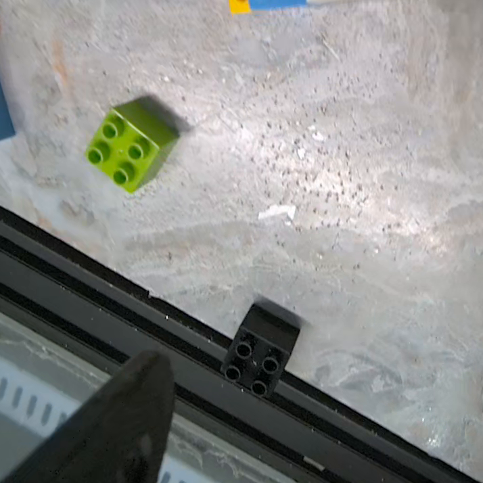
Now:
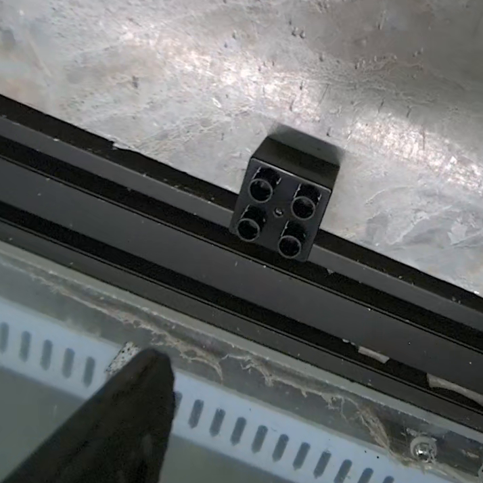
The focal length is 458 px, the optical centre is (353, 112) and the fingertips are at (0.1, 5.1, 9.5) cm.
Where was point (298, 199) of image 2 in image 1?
[268, 358]
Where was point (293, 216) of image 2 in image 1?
[263, 369]
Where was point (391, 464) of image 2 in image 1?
out of view
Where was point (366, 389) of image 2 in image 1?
out of view
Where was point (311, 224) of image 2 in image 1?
[276, 373]
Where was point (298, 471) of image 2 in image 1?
out of view
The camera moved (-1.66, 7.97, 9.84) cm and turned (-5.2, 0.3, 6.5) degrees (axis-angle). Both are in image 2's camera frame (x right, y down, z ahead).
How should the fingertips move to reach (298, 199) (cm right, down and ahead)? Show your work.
Match in image 1: (268, 358)
Lens distortion: small, but non-square pixels can throw off triangulation
Estimated depth ≈ 17.3 cm
Right of the camera ≈ -2.1 cm
Down from the camera ≈ 3.1 cm
Offset = (right, down, depth) − fingertips = (-2.1, 3.1, 17.3) − (0.1, 5.1, 9.5) = (-2.2, -2.0, 7.8) cm
Would the fingertips close on that exact spot? no
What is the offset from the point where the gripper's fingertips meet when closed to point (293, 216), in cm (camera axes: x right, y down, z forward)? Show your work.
Match in image 1: (263, 369)
Lens distortion: small, but non-square pixels can throw off triangulation
Estimated depth ≈ 18.1 cm
Right of the camera ≈ -2.4 cm
Down from the camera ≈ 3.9 cm
Offset = (right, down, depth) − fingertips = (-2.4, 3.9, 18.1) − (0.1, 5.1, 9.5) = (-2.5, -1.2, 8.6) cm
Would the fingertips close on that exact spot? no
